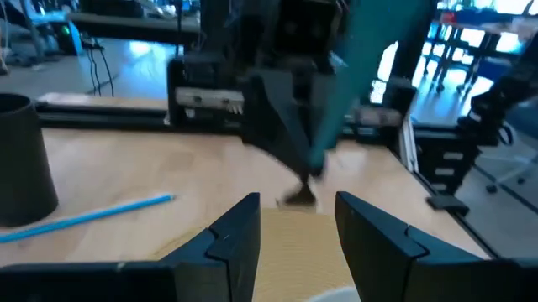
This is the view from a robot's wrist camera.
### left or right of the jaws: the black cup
left

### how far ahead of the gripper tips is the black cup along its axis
6.1 in

